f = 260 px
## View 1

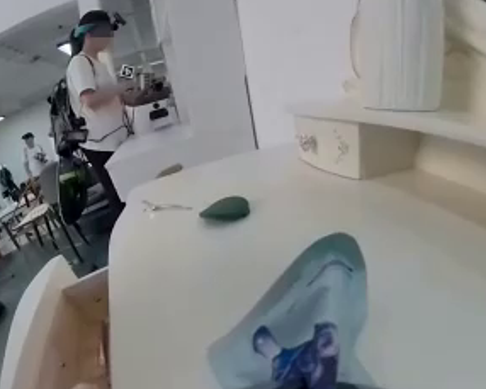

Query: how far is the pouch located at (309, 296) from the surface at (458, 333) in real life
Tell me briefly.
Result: Approximately 9.0 cm.
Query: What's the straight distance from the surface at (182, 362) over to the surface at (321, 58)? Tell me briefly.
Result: Around 57.6 cm, point to point.
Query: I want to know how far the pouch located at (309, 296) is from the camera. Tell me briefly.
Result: The pouch located at (309, 296) sits about 11.5 cm away.
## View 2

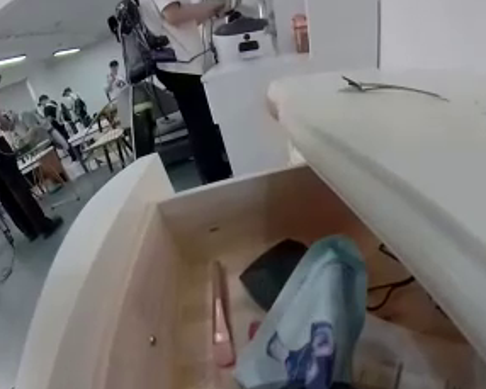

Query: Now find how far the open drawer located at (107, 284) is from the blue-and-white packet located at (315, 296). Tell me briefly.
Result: About 12.0 cm, straight-line.
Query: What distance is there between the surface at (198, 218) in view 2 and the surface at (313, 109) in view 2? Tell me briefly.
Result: I'd say 14.6 cm.
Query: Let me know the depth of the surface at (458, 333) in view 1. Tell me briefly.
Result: It's about 9.2 cm away.
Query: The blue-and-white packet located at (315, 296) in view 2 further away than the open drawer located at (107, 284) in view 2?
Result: no
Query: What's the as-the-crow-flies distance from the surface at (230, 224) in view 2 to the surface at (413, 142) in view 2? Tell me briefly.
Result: Close to 18.9 cm.
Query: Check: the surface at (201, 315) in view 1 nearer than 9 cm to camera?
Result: no
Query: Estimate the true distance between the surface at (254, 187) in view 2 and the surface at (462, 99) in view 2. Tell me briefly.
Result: Straight line: 19.2 cm.
